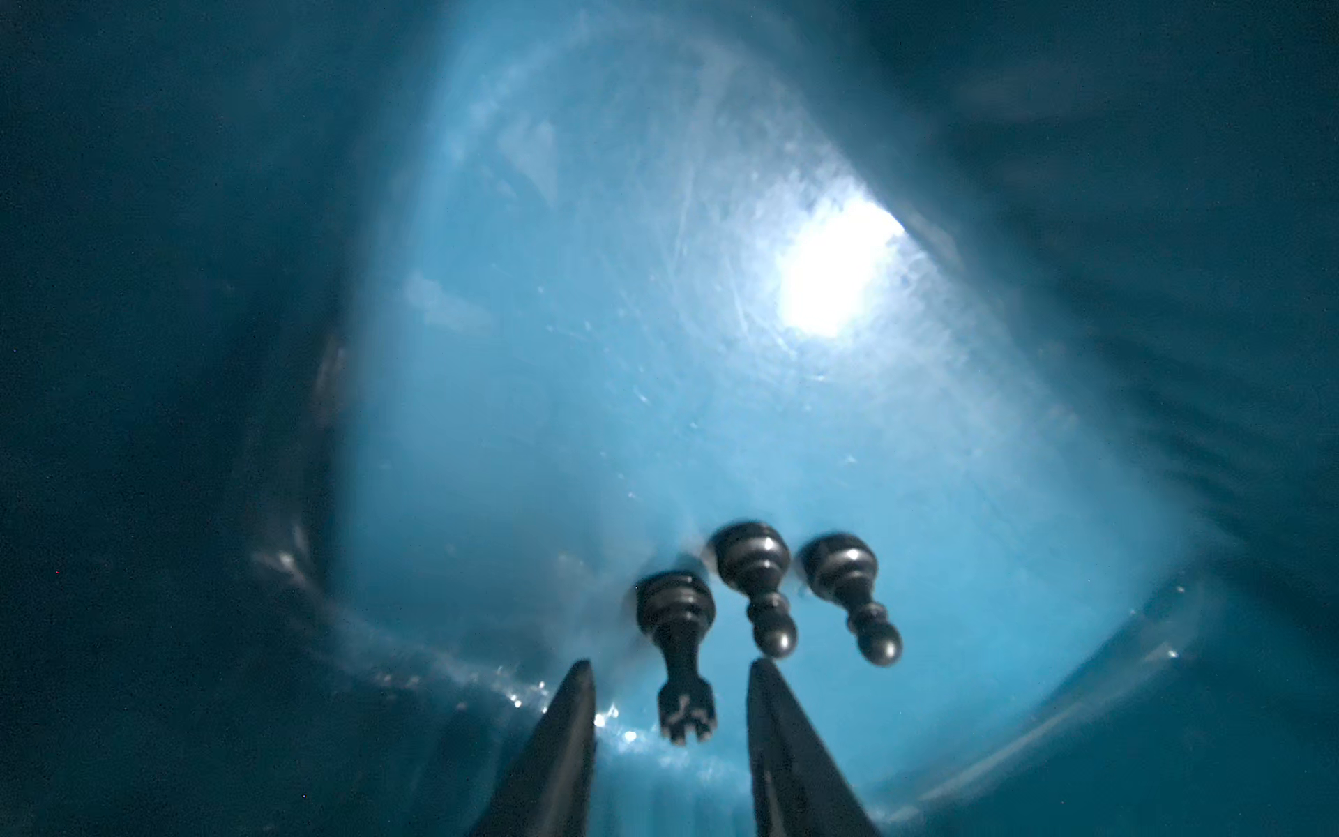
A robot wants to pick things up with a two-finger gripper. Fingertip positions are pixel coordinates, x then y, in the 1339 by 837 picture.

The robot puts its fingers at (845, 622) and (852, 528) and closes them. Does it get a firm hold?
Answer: Yes

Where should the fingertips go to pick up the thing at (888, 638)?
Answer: [[844, 478], [847, 656]]

